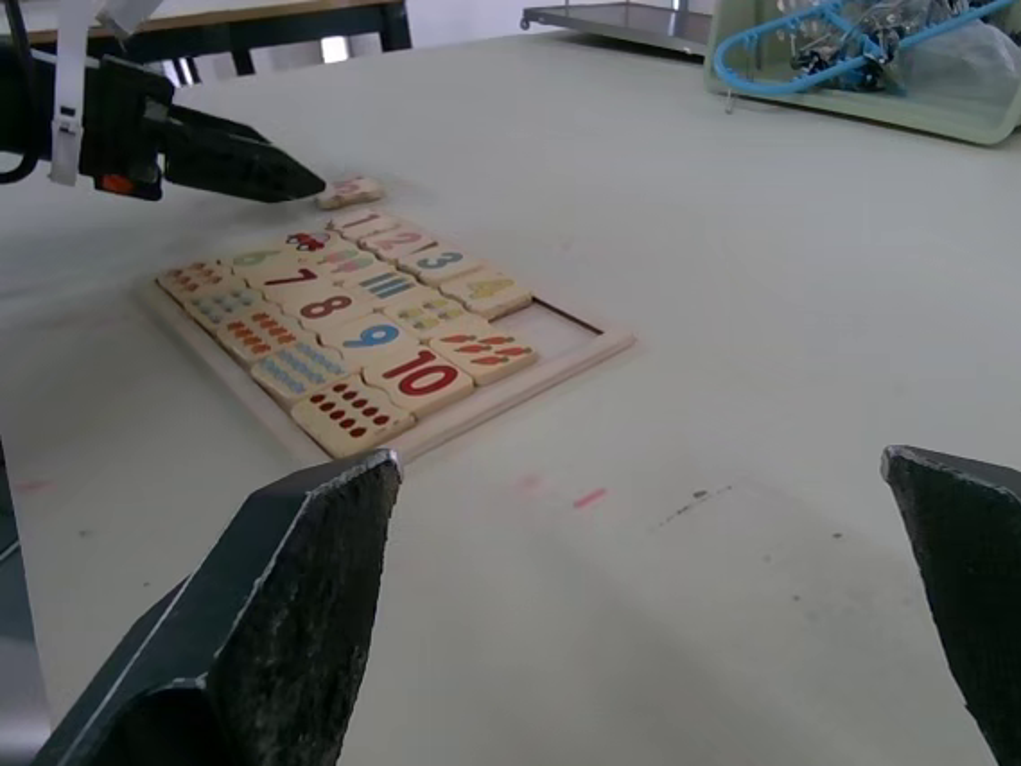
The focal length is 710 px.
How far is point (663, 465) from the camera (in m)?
0.213
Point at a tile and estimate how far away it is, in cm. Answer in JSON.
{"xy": [349, 417], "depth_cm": 22.9}
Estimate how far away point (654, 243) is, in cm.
34.2
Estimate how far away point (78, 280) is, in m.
0.335
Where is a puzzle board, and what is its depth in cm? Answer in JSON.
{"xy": [361, 332], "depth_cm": 27.3}
